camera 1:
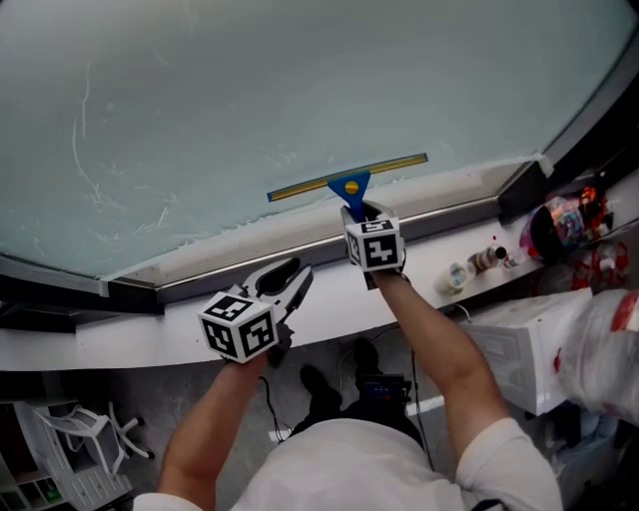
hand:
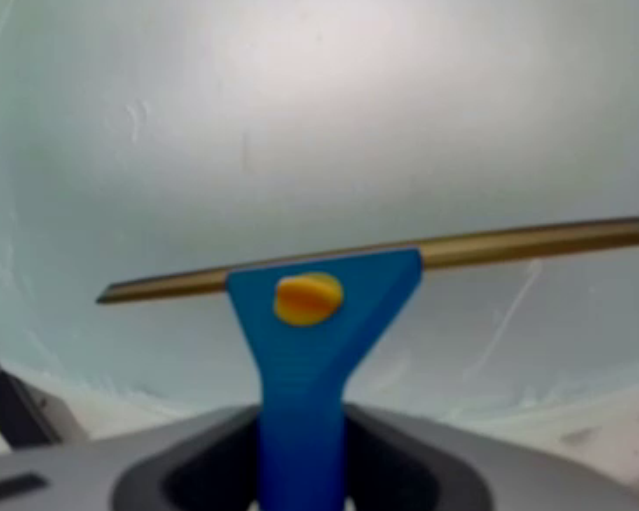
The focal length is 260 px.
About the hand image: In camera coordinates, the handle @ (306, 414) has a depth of 0.09 meters.
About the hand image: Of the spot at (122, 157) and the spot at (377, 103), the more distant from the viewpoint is the spot at (122, 157).
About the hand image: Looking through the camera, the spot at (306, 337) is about 0.10 meters away.
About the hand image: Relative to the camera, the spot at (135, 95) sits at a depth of 0.13 meters.
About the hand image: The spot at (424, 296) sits 0.13 meters from the camera.
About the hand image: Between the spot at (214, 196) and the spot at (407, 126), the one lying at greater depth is the spot at (214, 196).
